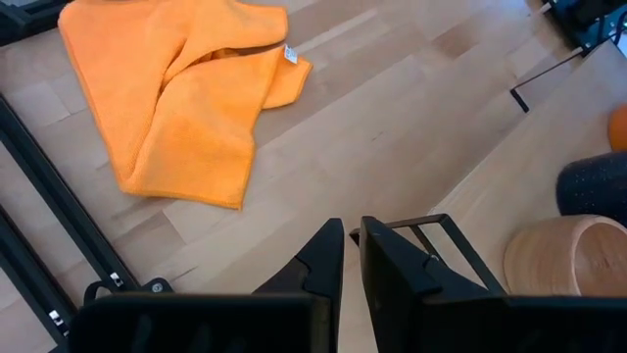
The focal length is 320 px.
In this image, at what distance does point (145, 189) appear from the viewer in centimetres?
32.9

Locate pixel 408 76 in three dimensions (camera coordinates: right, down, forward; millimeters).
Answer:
(144, -161, 498)

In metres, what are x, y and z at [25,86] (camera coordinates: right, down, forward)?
(-0.317, -0.101, 0.343)

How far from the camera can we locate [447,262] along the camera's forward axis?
0.278 metres

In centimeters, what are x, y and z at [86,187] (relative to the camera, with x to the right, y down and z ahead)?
(-24.8, 0.9, 33.9)

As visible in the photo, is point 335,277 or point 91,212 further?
point 91,212

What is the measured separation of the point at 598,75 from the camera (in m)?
0.400

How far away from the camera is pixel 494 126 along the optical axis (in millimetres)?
530

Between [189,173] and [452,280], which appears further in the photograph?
[189,173]

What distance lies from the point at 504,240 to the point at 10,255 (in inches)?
18.35

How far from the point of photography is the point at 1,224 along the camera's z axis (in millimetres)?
298

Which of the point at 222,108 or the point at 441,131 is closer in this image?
the point at 222,108

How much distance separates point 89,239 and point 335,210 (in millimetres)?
273

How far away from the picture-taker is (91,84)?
356 millimetres

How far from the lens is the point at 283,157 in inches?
16.17

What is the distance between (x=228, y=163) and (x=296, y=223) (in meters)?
0.110

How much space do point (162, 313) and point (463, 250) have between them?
24.5cm

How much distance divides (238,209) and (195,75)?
0.164m

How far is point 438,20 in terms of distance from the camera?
545mm

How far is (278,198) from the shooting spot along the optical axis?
0.397 m

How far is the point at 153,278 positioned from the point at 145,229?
0.054 metres

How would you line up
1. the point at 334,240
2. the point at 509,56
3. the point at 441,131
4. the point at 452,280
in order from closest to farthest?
1. the point at 452,280
2. the point at 334,240
3. the point at 441,131
4. the point at 509,56

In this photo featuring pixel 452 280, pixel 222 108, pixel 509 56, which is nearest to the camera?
pixel 452 280
